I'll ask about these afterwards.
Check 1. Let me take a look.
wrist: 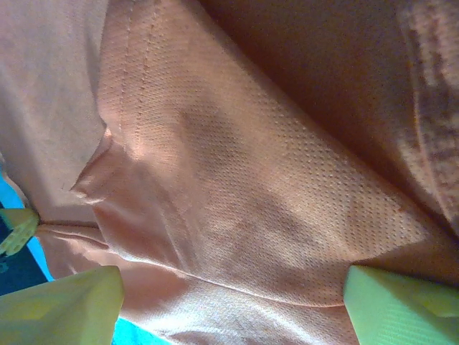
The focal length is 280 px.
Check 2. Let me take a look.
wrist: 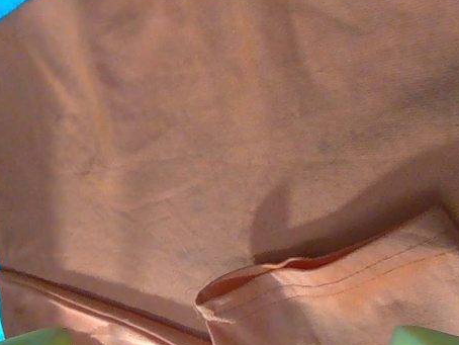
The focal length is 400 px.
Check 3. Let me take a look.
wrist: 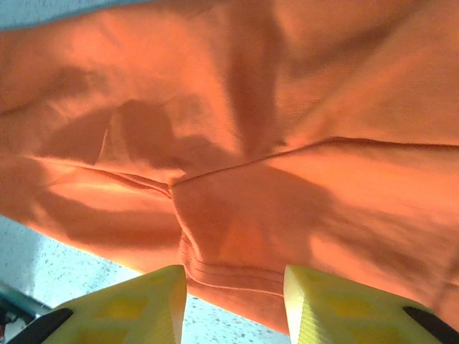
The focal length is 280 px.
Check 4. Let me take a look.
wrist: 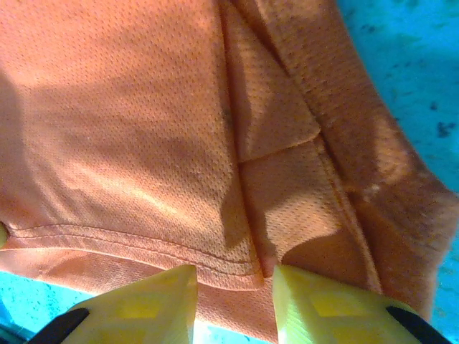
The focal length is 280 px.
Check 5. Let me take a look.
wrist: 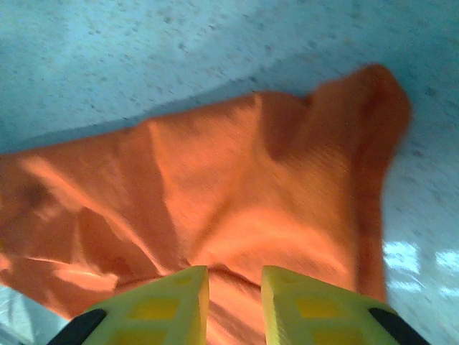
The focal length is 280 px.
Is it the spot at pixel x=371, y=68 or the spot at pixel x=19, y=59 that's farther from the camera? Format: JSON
{"answer": "spot at pixel x=19, y=59"}
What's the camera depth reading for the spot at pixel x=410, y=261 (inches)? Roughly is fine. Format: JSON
{"answer_in": 5}
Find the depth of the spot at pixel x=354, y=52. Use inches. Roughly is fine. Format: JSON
{"answer_in": 5}
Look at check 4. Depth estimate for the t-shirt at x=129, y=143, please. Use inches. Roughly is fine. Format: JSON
{"answer_in": 3}
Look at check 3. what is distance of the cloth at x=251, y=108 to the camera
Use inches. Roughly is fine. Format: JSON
{"answer_in": 6}
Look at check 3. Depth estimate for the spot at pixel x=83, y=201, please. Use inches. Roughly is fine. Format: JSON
{"answer_in": 11}
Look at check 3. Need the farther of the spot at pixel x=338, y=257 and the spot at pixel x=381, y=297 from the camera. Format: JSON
{"answer": "spot at pixel x=338, y=257"}
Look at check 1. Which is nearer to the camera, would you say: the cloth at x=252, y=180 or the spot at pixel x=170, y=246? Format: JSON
{"answer": "cloth at x=252, y=180"}
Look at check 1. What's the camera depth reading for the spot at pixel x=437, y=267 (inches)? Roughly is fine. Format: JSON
{"answer_in": 3}
